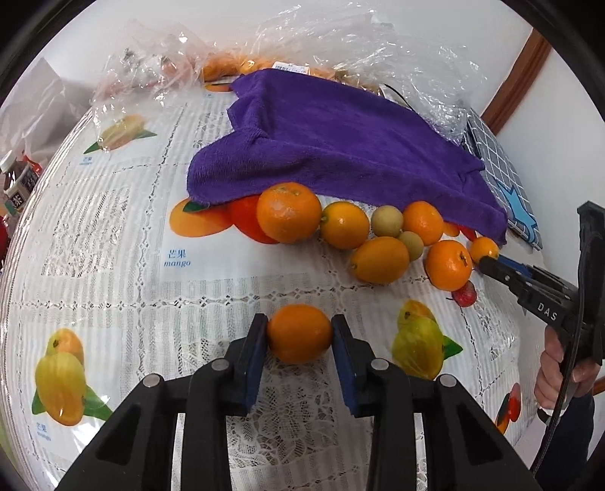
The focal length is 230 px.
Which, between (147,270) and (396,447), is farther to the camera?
(147,270)

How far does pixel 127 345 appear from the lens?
9.7 cm

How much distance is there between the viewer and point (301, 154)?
0.151 metres

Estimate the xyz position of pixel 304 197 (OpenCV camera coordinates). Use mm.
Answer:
(4, -39, 138)

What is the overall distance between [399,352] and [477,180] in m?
0.301

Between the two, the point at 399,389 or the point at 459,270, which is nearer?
the point at 399,389

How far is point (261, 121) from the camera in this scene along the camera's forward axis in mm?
170

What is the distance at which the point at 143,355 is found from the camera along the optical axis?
0.098m

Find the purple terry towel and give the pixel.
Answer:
[333,147]

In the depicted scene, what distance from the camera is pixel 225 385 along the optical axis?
0.071 meters

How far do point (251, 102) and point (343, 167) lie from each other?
108 mm

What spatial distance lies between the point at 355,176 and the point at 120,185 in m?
0.192

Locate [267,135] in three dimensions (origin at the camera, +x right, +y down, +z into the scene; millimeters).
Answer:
(-22, -91, 148)

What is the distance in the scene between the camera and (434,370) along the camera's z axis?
0.134 metres

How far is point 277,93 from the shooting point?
236 mm

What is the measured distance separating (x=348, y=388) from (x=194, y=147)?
0.704ft

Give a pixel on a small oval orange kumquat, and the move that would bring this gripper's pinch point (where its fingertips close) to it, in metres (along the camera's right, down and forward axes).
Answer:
[300,334], offset (0.001, -0.002, -0.028)

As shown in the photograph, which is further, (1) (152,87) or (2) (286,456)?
(1) (152,87)

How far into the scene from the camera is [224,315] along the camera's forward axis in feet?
0.399

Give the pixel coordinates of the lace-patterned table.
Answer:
(114, 234)
